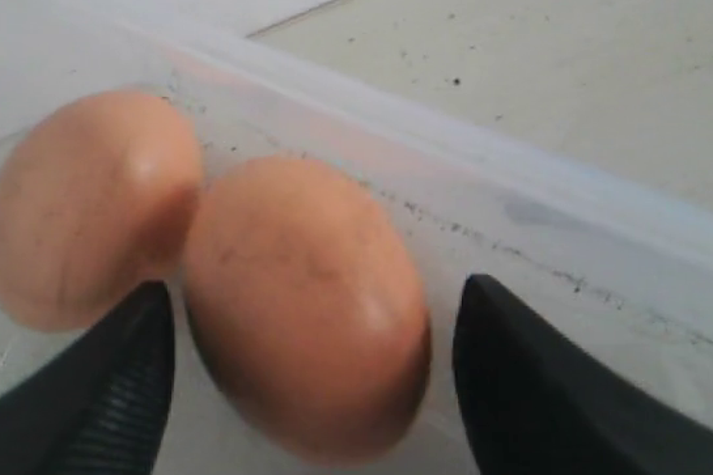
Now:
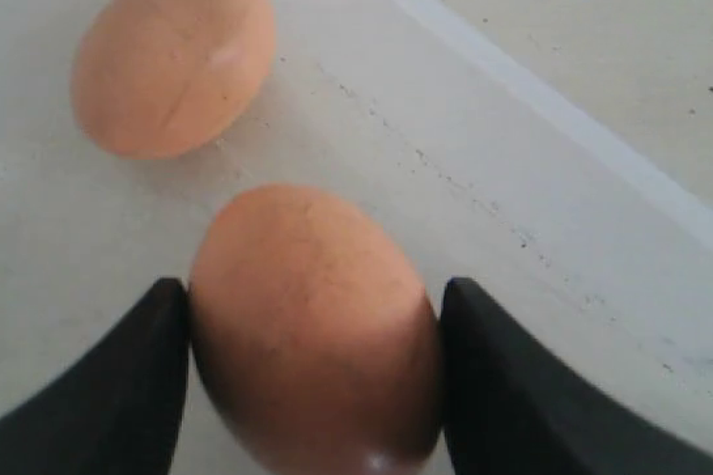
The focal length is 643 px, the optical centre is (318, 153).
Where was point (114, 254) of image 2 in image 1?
hidden
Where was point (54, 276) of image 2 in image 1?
hidden
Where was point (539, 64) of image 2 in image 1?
[550, 19]
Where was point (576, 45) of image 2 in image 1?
out of view
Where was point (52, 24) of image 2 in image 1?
hidden
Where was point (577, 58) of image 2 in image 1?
out of view
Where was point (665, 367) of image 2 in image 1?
out of view
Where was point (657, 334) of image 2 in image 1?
out of view
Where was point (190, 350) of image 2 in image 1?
on the gripper
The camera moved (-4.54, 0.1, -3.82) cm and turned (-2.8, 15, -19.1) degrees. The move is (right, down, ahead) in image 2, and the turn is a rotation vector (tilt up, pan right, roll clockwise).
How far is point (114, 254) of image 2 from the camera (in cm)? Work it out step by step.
Match in image 1: hidden, so can't triangulate
Estimated depth ~ 18.0 cm
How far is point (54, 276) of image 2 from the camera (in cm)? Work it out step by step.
Match in image 1: hidden, so can't triangulate
Estimated depth ~ 17.9 cm
